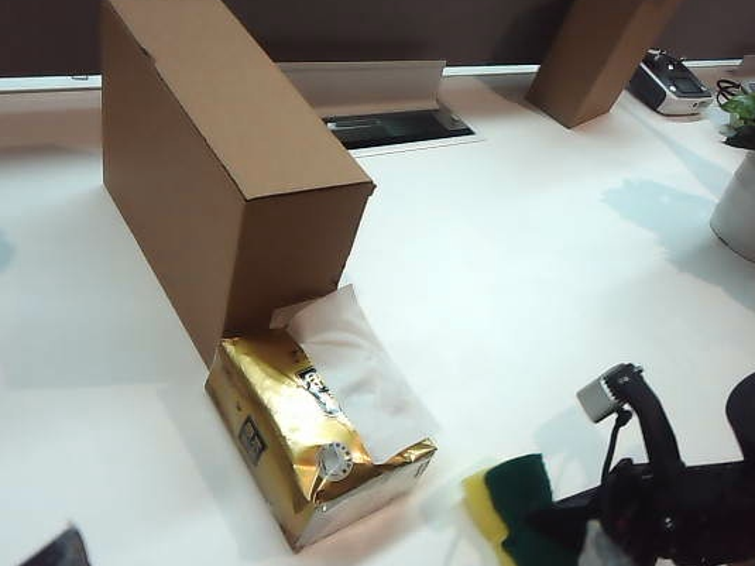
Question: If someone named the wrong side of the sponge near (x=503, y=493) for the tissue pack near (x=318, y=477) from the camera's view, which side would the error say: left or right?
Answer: right

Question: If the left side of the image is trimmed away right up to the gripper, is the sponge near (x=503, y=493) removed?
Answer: no

